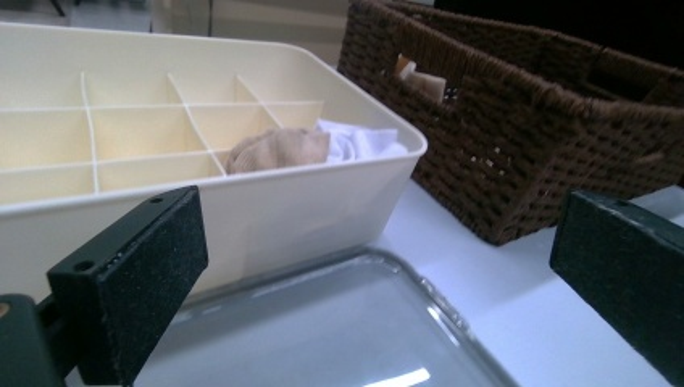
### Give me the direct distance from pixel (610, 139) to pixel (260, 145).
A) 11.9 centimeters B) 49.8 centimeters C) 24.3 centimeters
C

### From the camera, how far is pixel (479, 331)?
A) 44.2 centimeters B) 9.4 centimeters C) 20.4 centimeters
C

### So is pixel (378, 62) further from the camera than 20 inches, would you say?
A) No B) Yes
A

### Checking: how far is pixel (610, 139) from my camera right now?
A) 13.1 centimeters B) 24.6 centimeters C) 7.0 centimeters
B

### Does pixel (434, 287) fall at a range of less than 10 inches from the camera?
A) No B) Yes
B

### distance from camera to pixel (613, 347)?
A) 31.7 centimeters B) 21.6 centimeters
B

